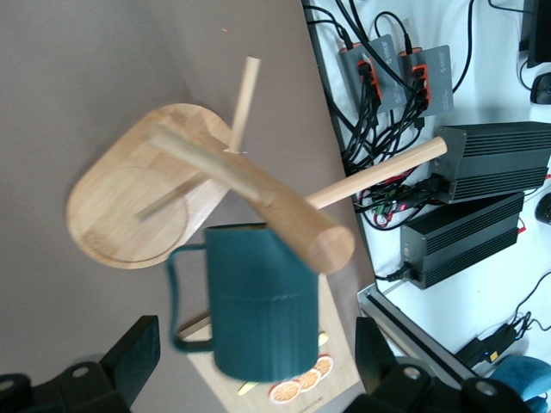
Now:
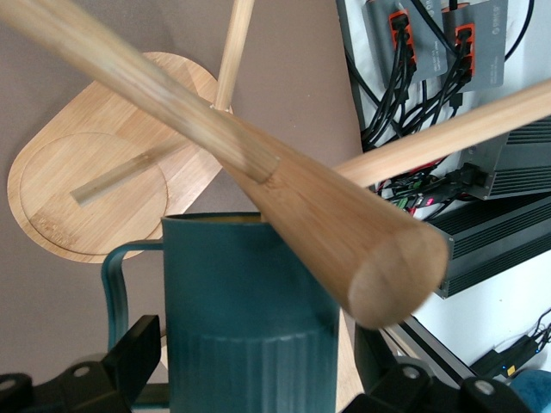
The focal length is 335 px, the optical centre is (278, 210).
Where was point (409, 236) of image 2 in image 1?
[333, 230]
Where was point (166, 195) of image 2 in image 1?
[186, 212]
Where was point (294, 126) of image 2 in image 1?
[286, 152]
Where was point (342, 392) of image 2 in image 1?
[338, 377]
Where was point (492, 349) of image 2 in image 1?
[475, 337]
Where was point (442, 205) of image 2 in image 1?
[415, 209]
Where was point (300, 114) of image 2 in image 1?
[290, 142]
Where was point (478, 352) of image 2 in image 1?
[462, 340]
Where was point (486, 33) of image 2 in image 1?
[436, 72]
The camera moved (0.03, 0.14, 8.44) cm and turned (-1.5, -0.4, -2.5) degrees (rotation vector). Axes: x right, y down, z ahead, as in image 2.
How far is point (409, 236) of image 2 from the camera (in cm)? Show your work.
Match in image 1: (333, 230)
Lens distortion: small
Corrected for the turn = (333, 230) rotated by (1.5, 0.4, 2.5) degrees = (335, 224)
Parallax in x = 335 - 409 = -74 px
Pixels from centre = 335 - 278 = 57 px
Depth = (focal length * move right - pixels from centre * move ahead) / parallax = (335 * 0.03 - 57 * 8.44) / (-74) = (10.05 - 481.08) / (-74) = -471.03 / (-74) = 6.4 cm
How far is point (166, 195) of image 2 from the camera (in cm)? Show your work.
Match in image 1: (186, 212)
Lens distortion: small
Corrected for the turn = (186, 212) rotated by (1.5, 0.4, 2.5) degrees = (189, 199)
Parallax in x = 189 - 166 = 23 px
Pixels from centre = 189 - 278 = -89 px
Depth = (focal length * move right - pixels from centre * move ahead) / parallax = (335 * 0.03 - (-89) * 8.44) / 23 = (10.05 - (-751.16)) / 23 = 761.21 / 23 = 33.1 cm
